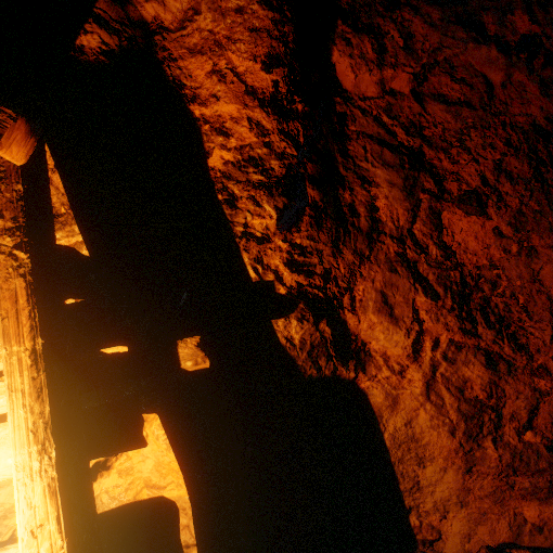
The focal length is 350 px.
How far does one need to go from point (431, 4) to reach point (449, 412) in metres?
2.69

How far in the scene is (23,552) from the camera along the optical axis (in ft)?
4.44

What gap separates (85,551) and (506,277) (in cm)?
269

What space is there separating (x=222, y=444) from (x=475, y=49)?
9.75ft

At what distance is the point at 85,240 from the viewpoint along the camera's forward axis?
6.07 feet

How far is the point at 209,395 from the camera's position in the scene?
6.82 feet

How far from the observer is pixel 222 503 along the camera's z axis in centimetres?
220

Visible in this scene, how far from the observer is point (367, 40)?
2.18 metres

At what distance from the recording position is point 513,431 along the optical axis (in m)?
2.30

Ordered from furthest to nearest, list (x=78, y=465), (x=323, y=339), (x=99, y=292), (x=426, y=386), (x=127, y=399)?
(x=426, y=386), (x=323, y=339), (x=99, y=292), (x=127, y=399), (x=78, y=465)

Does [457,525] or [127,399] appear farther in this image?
[457,525]

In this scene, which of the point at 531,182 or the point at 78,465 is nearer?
the point at 78,465

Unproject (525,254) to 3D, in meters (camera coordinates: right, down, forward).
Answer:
(1.62, -0.15, 2.31)

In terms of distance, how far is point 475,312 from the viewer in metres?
2.34

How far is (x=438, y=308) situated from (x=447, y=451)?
2.99 feet

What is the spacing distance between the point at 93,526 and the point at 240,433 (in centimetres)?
84

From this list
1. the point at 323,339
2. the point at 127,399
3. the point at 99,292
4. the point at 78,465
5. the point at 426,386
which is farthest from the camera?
the point at 426,386

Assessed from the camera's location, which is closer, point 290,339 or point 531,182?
point 290,339

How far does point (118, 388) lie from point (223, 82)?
1.92 metres

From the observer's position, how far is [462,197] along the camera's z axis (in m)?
2.26

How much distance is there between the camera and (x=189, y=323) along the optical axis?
1.99 meters

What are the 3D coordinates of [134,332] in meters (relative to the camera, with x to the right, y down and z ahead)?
(-0.80, 0.31, 1.95)

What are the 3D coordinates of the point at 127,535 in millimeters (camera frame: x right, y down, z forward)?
(-949, 1629, 2295)
